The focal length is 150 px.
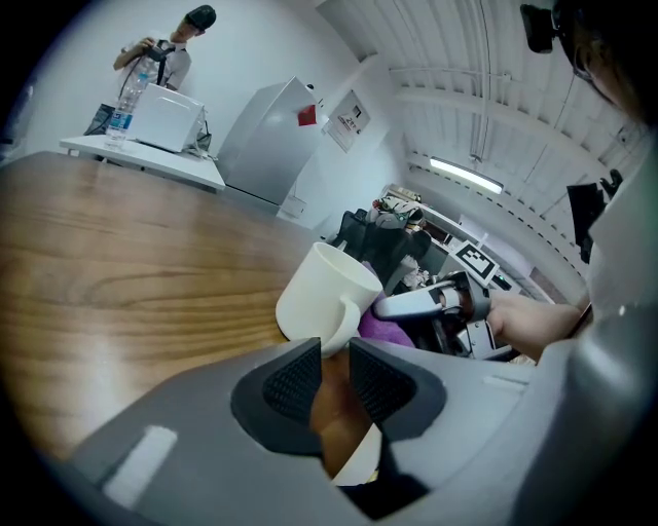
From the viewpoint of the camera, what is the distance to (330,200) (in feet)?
6.870

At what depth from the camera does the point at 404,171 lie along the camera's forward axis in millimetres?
3028

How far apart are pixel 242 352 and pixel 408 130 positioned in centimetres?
361.4

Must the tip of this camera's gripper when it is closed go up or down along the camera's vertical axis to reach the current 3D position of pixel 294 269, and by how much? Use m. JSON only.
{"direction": "up", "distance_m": 0.039}

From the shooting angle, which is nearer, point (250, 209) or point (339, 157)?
point (250, 209)

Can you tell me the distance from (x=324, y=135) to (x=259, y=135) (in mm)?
576

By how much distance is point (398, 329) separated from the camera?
153 millimetres

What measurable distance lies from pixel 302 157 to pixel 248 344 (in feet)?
4.522

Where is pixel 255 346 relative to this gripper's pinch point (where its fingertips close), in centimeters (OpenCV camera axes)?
(-7.6, 2.2, 1.0)

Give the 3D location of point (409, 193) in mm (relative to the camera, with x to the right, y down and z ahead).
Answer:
(1482, -1317, 2650)

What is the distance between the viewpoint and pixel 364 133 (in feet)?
5.482

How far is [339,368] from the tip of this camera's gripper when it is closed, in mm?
71

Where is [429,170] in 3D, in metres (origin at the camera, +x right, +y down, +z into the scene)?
(2.241, -2.138, 2.932)

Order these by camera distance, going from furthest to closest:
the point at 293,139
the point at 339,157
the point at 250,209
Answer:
the point at 339,157
the point at 293,139
the point at 250,209

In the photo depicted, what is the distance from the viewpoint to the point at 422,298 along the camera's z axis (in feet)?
0.531

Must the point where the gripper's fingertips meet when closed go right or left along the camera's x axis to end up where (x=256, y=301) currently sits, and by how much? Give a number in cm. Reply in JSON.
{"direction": "left", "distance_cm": 9.7}

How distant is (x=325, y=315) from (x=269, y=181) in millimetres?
1232

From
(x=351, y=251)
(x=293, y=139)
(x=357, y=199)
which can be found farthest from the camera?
(x=357, y=199)

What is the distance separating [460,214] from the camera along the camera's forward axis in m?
2.877

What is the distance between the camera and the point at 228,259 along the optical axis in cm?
19.8

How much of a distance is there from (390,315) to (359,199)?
2.648 meters

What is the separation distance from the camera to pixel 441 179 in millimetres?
2854

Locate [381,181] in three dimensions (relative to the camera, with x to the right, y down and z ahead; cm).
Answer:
(93.4, -152.6, 265.1)

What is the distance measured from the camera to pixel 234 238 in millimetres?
255

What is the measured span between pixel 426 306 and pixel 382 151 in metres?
2.869

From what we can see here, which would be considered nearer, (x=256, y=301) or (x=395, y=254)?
(x=256, y=301)

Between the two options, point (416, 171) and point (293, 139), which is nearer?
point (293, 139)
